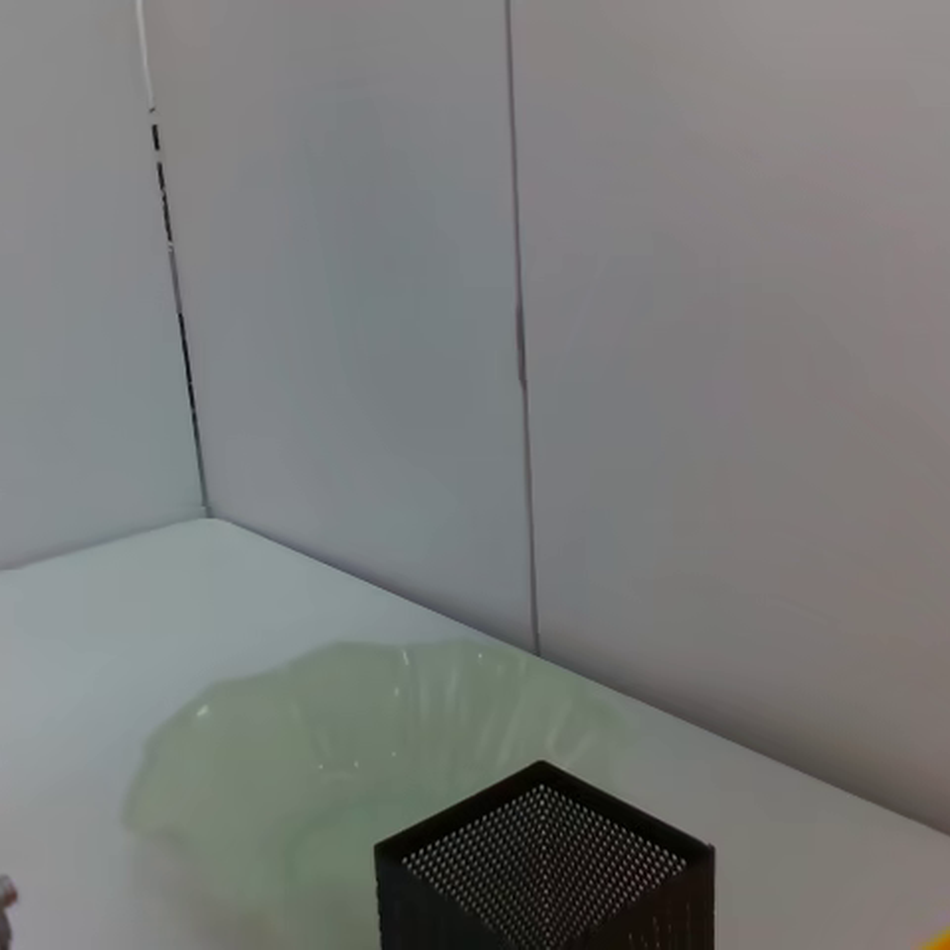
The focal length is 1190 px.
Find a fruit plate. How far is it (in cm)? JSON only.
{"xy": [274, 782], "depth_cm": 57.7}
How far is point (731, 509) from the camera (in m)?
0.606
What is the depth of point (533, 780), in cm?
39.8
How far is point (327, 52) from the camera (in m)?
0.774
